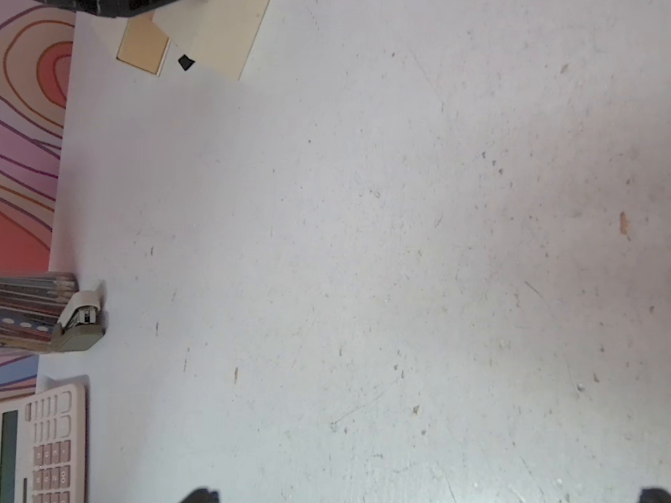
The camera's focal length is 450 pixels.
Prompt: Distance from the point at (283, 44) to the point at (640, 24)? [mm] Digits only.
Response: 227

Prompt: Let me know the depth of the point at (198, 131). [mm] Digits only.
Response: 388

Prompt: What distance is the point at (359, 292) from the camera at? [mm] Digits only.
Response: 235

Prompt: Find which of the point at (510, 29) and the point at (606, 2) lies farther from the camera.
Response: point at (510, 29)

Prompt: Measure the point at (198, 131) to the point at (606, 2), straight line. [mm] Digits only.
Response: 312

